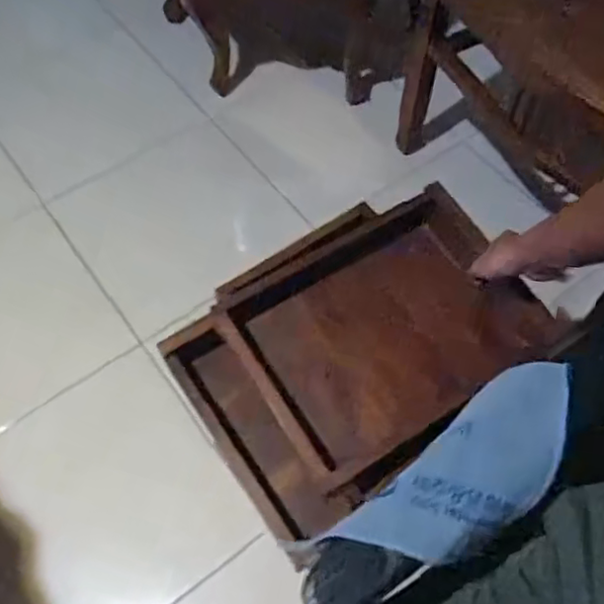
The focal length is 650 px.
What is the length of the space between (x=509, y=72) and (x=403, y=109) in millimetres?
426

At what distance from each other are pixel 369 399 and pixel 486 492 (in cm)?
39.7

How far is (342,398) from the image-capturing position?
82.3 centimetres

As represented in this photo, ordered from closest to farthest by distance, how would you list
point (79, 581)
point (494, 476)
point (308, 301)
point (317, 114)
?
1. point (494, 476)
2. point (308, 301)
3. point (79, 581)
4. point (317, 114)

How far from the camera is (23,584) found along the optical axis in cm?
103.5

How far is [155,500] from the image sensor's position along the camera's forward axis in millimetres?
1145

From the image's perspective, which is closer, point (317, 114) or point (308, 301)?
point (308, 301)

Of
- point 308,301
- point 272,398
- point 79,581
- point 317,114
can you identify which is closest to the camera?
point 272,398

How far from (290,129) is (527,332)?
2.733 feet

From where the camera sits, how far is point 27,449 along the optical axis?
1.14 metres

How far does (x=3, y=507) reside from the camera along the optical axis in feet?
3.52

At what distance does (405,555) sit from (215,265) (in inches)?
49.58

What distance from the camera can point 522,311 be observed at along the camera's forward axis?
0.84 m

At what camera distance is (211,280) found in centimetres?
161.4

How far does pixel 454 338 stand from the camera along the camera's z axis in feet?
2.79

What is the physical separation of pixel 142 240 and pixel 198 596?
0.81 m

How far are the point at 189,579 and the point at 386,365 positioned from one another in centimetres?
52.4

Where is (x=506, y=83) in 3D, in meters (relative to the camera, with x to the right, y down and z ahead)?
(0.355, -0.379, 1.096)

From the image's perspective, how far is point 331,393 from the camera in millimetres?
824

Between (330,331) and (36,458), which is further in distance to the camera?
(36,458)

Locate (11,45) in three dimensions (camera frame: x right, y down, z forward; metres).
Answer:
(-0.686, -0.606, 1.541)

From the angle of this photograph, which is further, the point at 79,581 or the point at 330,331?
the point at 79,581

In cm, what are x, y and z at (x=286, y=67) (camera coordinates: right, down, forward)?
(-3.8, -57.0, 155.9)
